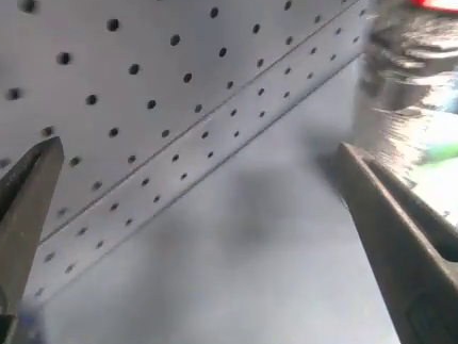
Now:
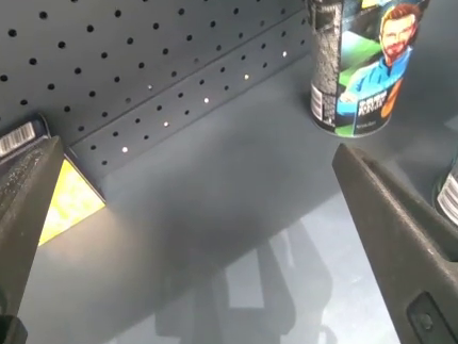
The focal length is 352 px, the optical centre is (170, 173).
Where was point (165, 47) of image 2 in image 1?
[113, 126]
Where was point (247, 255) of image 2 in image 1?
out of view
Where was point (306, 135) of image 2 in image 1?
[337, 227]
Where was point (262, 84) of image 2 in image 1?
[259, 140]
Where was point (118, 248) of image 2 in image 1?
out of view
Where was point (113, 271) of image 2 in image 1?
out of view
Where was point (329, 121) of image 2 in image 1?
hidden
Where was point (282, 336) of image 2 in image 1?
out of view
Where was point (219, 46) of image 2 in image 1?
[199, 105]
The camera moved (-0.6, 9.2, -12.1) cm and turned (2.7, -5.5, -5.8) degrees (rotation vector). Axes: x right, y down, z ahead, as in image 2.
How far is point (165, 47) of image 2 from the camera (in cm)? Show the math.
Match in image 1: (113, 126)
Lens distortion: small
Corrected for the turn = (113, 126) rotated by (-2.7, 5.5, 5.8) degrees = (152, 139)
Shift in y = 139 - 47 = 92 px
Pixels from centre = 139 - 173 = -34 px
Depth = (focal length * move down - pixels from centre * move ahead) / shift = (352 * 9.2 - (-34) * (-12.1)) / 92 = (3238.4 - 411.4) / 92 = 2827 / 92 = 30.7 cm
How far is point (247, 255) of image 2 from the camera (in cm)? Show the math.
Match in image 1: out of view, so can't triangulate
Estimated depth ~ 28.0 cm
